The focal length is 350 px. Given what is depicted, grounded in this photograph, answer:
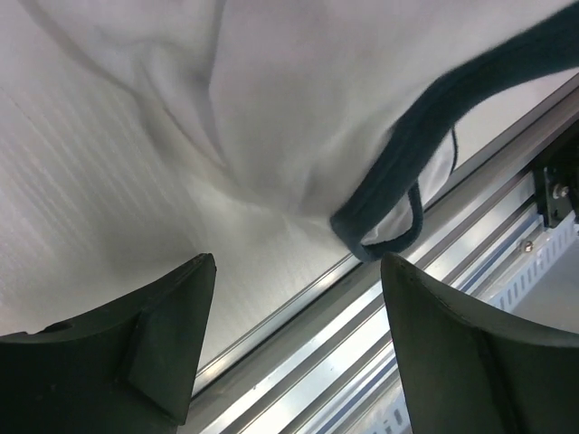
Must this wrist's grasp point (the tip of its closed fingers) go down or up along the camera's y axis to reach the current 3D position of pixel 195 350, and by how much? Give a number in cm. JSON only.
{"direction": "down", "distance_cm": 2.7}

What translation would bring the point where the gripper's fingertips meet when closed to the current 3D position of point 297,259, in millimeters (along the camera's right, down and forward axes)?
(1, 3, 32)

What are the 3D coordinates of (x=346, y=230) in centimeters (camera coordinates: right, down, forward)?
(2.5, 0.6, 17.0)

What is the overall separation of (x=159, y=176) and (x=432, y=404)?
0.120 meters

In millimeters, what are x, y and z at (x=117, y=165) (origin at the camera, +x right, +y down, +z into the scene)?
(-65, -19, 129)

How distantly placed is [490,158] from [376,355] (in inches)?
6.45

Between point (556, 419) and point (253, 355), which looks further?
point (253, 355)

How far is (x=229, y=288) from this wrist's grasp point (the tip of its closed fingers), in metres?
0.037

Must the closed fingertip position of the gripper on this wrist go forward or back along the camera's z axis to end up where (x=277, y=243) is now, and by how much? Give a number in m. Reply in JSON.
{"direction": "forward", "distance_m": 0.024}

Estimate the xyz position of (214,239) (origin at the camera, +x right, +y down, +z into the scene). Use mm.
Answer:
(-35, 9, 155)

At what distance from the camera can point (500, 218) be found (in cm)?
27.7

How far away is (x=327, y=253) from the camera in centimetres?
19.1

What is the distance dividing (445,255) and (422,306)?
16.4 centimetres

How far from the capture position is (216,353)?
0.168m

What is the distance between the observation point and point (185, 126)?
13.9cm

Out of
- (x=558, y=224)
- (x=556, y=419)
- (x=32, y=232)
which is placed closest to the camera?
(x=556, y=419)

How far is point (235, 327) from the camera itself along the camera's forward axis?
0.558 ft

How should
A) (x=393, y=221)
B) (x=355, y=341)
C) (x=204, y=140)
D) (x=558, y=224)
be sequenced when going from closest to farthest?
(x=204, y=140) < (x=393, y=221) < (x=355, y=341) < (x=558, y=224)

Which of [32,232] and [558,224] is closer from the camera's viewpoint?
[32,232]

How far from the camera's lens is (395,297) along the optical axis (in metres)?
0.128

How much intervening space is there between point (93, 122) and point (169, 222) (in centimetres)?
4.6

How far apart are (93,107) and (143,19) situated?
3.6 cm

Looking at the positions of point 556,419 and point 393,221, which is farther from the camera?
point 393,221

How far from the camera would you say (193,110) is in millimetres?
139

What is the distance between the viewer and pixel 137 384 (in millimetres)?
80

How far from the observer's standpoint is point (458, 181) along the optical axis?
0.804 feet

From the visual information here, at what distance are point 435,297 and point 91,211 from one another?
11.9cm
